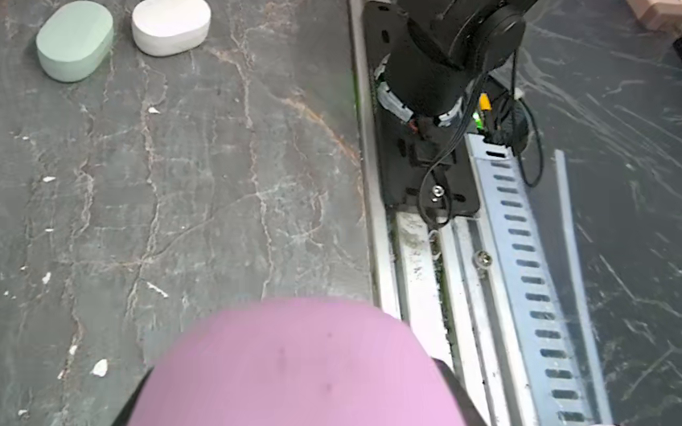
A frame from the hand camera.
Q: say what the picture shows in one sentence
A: A wrist-camera view of a dark veined surface with a green and a white rounded object at the top left, a large pink object up close at the bottom, and black robot hardware beside metal rails on the right.
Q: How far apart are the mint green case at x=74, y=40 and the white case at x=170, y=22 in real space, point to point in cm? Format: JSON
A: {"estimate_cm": 6.9}
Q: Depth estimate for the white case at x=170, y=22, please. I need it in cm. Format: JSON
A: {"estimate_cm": 37.5}
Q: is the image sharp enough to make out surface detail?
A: Mostly yes, the veins in the dark surface are visible, though the image looks a bit soft and the pink object up close is blurry.
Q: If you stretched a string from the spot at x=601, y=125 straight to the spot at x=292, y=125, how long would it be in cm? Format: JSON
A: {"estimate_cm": 28.5}
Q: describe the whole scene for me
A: The camera looks down on a dark grey marbled surface with reddish veins and a few white specks. Two small rounded objects, one pale green and one white, sit at the top left, while a smooth pink object fills the bottom of the view. On the right there are metal rails, a slotted pale blue-grey strip and a black robot base with cables.
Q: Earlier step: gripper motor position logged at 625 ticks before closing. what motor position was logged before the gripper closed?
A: It was logged at 625 ticks.
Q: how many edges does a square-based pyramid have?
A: Eight edges
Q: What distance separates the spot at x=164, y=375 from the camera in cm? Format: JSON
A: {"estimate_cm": 7.5}
